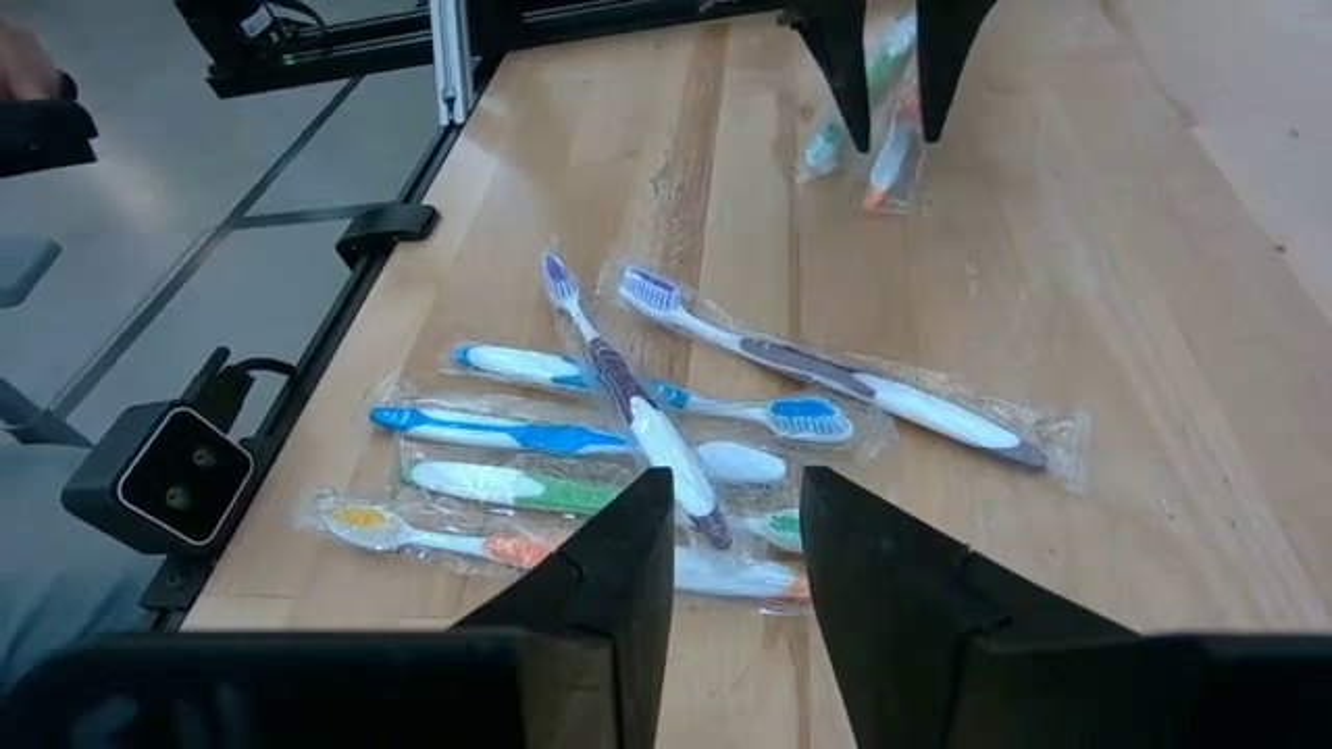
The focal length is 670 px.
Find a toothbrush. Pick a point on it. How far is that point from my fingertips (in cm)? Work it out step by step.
Where the fingertips would meet: at (734, 490), depth ≈ 10.9 cm
Toothbrush: at (650, 292), depth ≈ 30.2 cm
Forward = object depth - fingertip depth = 30.2 - 10.9 = 19.3 cm
Right of the fingertips ≈ -1.9 cm
Down from the fingertips ≈ -5.6 cm
Total distance = √(forward² + right² + down²) = √(19.3² + (-1.9)² + (-5.6)²) = 20.2 cm
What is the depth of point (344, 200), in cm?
209.9
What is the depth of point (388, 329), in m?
0.341
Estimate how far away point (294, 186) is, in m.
2.223
